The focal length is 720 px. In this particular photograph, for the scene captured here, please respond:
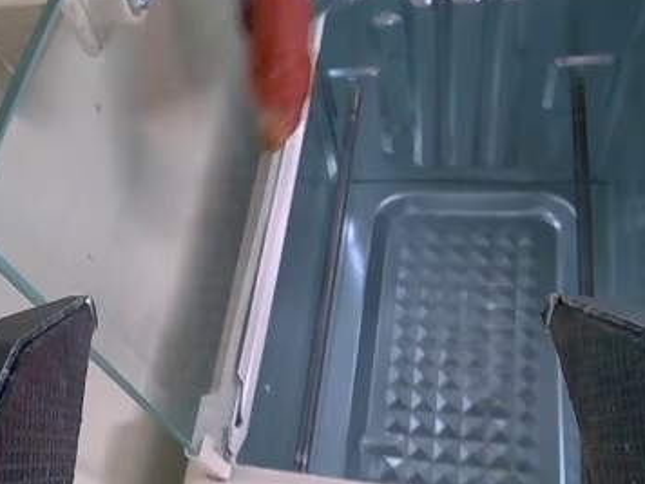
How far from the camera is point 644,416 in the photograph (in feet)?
0.278

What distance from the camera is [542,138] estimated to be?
44.9 cm

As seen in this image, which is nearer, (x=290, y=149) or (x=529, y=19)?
(x=290, y=149)

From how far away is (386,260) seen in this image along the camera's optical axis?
46.6 cm

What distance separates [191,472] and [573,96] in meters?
0.302

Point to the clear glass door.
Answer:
(115, 171)

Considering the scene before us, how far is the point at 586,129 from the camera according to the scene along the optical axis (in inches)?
16.66

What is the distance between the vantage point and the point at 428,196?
1.582 feet

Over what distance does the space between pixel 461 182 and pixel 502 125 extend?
45mm

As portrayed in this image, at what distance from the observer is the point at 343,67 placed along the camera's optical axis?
43.6 cm

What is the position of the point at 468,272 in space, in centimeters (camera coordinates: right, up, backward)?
(8.8, -2.0, -45.8)

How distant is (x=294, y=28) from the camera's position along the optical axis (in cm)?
22.2

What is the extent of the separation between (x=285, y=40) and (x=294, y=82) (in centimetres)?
1.6

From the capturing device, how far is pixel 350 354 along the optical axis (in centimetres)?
43.0

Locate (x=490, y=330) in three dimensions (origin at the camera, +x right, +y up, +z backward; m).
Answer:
(0.096, -0.053, -0.436)

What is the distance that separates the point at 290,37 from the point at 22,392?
174 millimetres

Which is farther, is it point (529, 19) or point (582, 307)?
point (529, 19)
